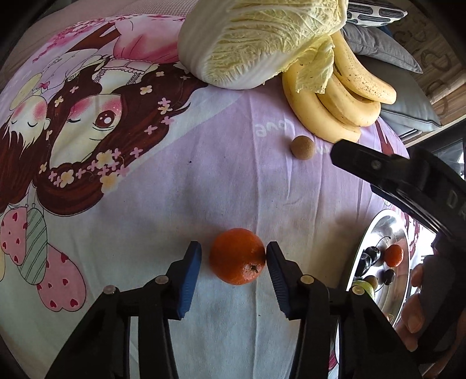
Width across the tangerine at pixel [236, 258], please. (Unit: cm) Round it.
4 cm.
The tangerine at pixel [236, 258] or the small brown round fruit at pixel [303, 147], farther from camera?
The small brown round fruit.
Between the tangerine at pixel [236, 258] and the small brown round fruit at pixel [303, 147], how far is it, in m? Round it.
0.12 m.
